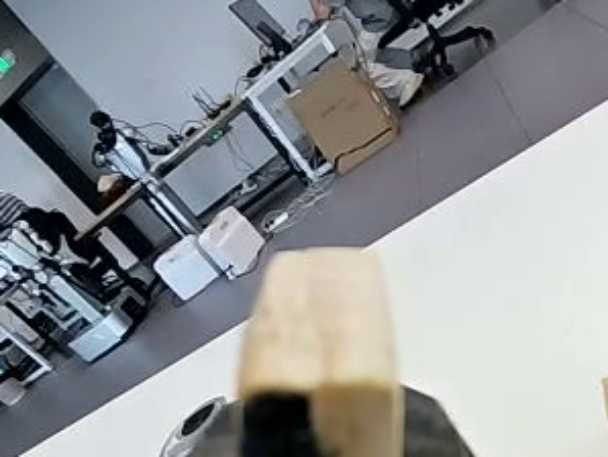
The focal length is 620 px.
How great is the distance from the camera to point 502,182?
0.373 meters

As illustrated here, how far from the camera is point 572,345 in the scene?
0.224 meters

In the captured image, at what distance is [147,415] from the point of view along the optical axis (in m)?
0.466

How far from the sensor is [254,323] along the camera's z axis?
0.067 m

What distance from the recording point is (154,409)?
0.468 metres
